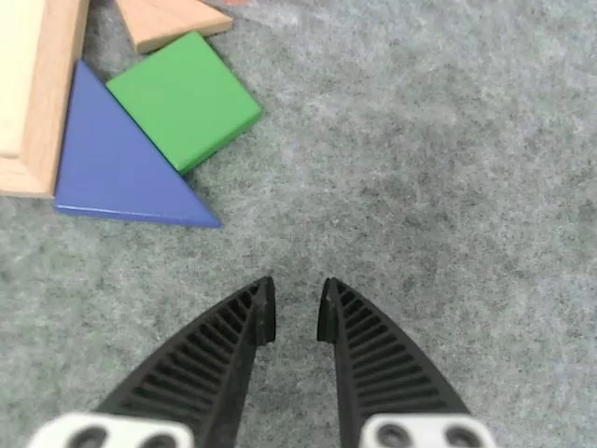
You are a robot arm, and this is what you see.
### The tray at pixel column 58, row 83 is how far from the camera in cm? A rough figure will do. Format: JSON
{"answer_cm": 13}

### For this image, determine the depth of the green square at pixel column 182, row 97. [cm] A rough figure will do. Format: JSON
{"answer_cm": 14}

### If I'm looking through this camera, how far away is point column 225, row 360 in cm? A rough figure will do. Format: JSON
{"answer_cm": 10}

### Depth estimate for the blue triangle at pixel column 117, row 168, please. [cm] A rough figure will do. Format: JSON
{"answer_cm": 13}

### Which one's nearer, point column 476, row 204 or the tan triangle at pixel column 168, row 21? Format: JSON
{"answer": "tan triangle at pixel column 168, row 21"}

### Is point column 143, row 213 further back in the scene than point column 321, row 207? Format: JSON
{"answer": false}

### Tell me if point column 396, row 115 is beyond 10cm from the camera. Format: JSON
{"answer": true}

